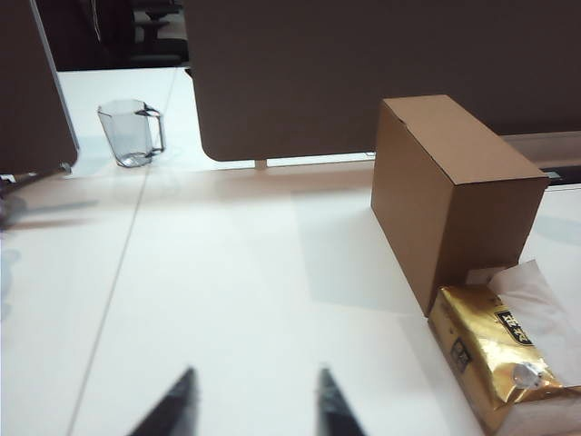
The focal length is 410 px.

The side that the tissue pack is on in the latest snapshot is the right.
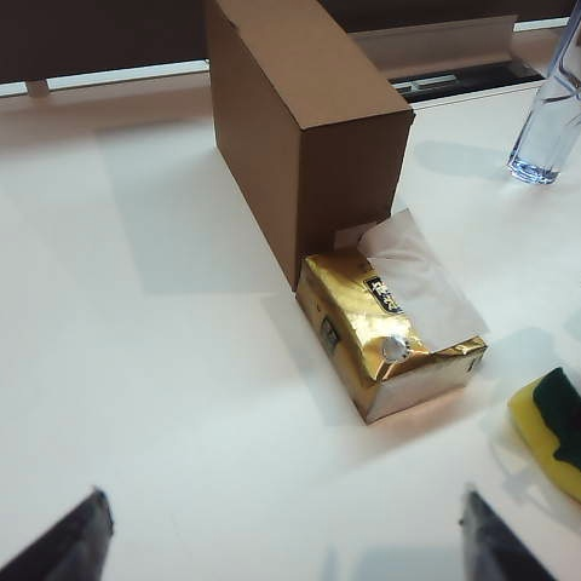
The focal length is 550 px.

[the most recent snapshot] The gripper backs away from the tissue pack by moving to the left.
